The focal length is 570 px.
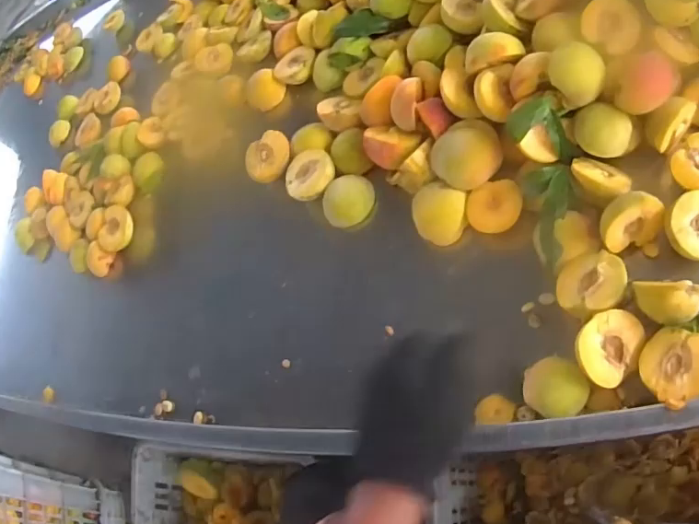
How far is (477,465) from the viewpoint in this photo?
73.2cm

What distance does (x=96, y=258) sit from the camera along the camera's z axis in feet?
2.600

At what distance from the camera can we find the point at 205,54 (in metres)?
0.849

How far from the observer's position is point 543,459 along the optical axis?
0.658 m

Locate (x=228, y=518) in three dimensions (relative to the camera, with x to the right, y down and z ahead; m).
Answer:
(-0.196, 0.355, 0.739)

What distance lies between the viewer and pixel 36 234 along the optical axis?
92.3 cm

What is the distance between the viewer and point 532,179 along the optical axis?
48.7 centimetres

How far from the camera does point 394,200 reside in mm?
613

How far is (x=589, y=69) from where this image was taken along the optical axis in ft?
1.472

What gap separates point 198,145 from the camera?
0.791 m

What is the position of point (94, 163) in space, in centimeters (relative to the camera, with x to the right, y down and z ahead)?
(-42.6, -13.6, 85.2)
